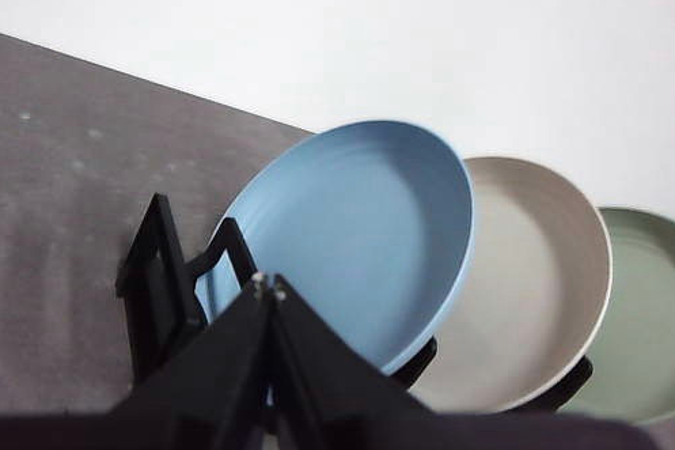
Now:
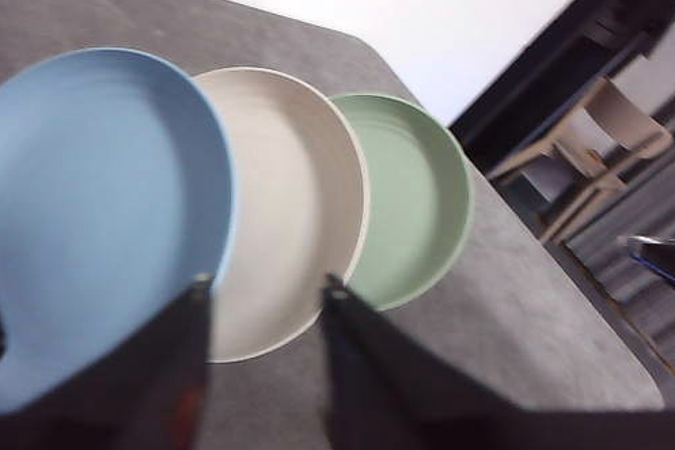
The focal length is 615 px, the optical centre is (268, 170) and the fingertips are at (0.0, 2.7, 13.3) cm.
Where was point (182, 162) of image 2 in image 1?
[424, 217]
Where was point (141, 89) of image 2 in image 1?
[391, 156]
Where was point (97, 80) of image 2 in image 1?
[353, 151]
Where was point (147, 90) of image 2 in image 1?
[396, 156]
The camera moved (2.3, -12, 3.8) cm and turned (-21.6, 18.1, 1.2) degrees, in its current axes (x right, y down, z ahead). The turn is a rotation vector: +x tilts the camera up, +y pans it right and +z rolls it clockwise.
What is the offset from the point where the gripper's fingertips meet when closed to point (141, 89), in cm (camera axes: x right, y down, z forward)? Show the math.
Same point in image 1: (391, 156)
Lens distortion: small
With the camera's turn undone = (391, 156) rotated by (21.6, -18.1, -1.2) degrees = (191, -91)
Parallax in y = -91 - 89 = -180 px
Pixels from centre = -91 - 170 = -261 px
Depth = (focal length × move down - pixels from centre × move ahead) / parallax = (615 × (-12) - (-261) × 3.8) / (-180) = (-7380 - (-991.8)) / (-180) = -6388.2 / (-180) = 35.5 cm
Right of the camera = (x - centre x) × depth / focal length = (141 - 268) × 35.5 / 615 = -7.3 cm
Down from the camera = (y - centre y) × depth / focal length = (89 - 170) × 35.5 / 615 = -4.7 cm
Offset = (right, down, depth) - fingertips = (-7.3, -4.7, 35.5) - (0.0, 2.7, 13.3) = (-7.3, -7.4, 22.2) cm
Would the fingertips close on that exact spot? no
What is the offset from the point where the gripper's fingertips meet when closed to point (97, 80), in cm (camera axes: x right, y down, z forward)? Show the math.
Same point in image 1: (353, 151)
Lens distortion: small
With the camera's turn undone = (353, 151) rotated by (21.6, -18.1, -1.2) degrees = (150, -99)
Parallax in y = -99 - 80 = -179 px
Pixels from centre = -99 - 170 = -269 px
Depth = (focal length × move down - pixels from centre × move ahead) / parallax = (615 × (-12) - (-269) × 3.8) / (-179) = (-7380 - (-1022.2)) / (-179) = -6357.8 / (-179) = 35.5 cm
Right of the camera = (x - centre x) × depth / focal length = (97 - 268) × 35.5 / 615 = -9.9 cm
Down from the camera = (y - centre y) × depth / focal length = (80 - 170) × 35.5 / 615 = -5.2 cm
Offset = (right, down, depth) - fingertips = (-9.9, -5.2, 35.5) - (0.0, 2.7, 13.3) = (-9.9, -7.9, 22.2) cm
Would the fingertips close on that exact spot? no
